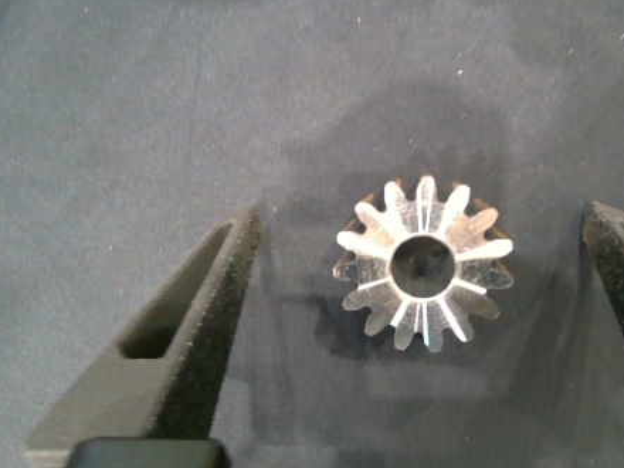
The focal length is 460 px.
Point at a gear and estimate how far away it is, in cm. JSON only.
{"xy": [419, 261], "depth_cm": 12.5}
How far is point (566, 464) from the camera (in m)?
0.137
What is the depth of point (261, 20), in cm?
12.4
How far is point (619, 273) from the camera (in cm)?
10.4
